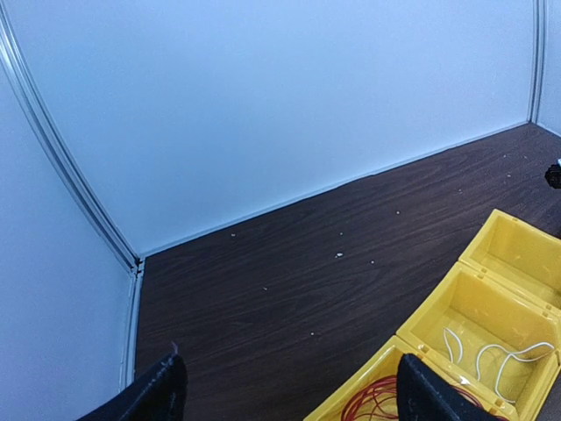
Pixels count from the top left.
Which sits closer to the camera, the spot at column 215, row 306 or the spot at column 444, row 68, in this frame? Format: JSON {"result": "spot at column 215, row 306"}
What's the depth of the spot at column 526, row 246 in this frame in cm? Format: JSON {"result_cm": 31.0}
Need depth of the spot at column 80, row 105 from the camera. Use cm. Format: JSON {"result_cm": 40.2}
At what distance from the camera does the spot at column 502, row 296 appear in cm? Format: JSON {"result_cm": 25.1}
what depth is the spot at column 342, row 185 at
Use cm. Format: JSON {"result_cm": 60.6}
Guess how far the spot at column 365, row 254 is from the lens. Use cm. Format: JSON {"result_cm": 44.5}
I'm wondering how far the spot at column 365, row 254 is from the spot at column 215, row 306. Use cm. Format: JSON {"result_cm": 24.7}
